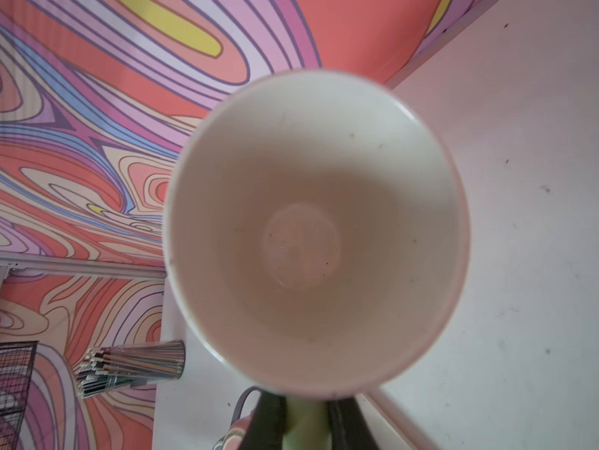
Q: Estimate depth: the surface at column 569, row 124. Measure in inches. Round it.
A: 7 inches
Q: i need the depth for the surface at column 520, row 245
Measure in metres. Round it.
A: 0.20 metres
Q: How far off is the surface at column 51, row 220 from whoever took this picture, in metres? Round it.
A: 0.56 metres
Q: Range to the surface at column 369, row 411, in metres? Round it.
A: 0.26 metres
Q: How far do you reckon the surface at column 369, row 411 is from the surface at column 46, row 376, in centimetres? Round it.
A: 80 centimetres
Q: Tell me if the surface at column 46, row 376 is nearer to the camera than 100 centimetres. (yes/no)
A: yes
